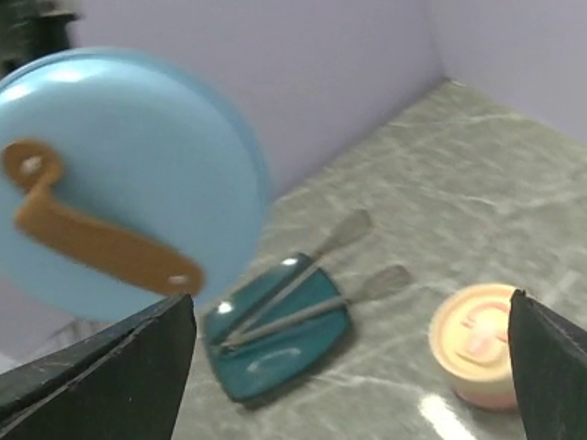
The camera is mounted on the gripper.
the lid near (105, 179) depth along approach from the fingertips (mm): 59
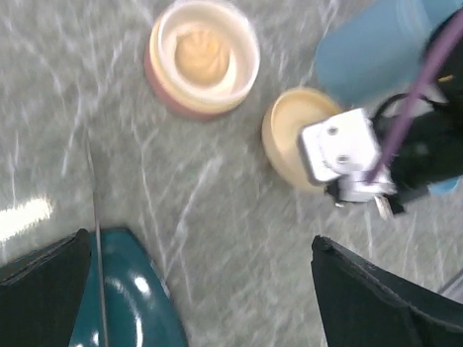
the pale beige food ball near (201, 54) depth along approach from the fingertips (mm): 276
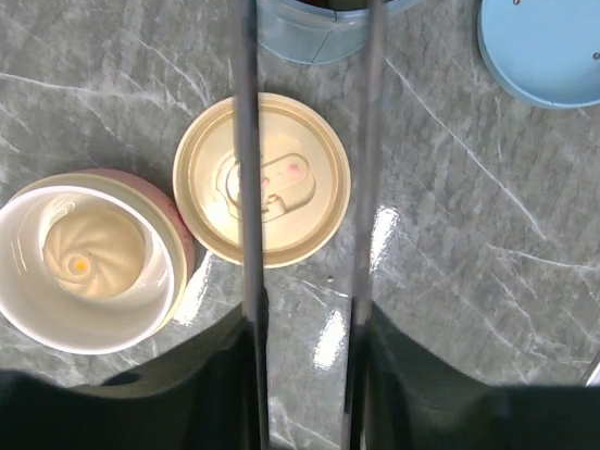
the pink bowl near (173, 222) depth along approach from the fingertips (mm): 103
